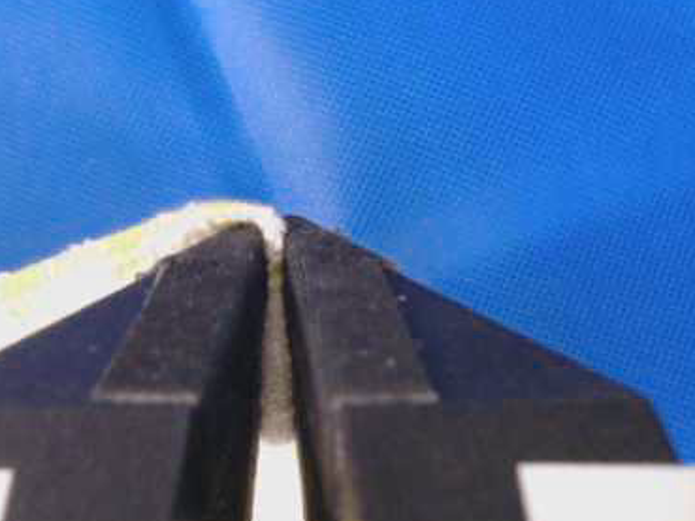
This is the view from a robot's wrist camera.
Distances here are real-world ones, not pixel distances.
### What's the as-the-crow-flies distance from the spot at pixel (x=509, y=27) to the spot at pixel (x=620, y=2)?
2.5 cm

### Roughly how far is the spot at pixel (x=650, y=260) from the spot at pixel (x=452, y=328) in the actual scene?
16.0 cm

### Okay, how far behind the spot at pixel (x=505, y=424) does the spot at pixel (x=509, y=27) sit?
17.8 cm

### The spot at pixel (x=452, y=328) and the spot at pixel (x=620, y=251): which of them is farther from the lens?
The spot at pixel (x=620, y=251)

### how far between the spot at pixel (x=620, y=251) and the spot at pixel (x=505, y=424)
17.8 cm

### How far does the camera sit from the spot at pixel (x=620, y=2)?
26.5 cm

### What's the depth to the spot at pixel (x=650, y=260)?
25.5 cm

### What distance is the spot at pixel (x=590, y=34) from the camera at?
26.3 cm

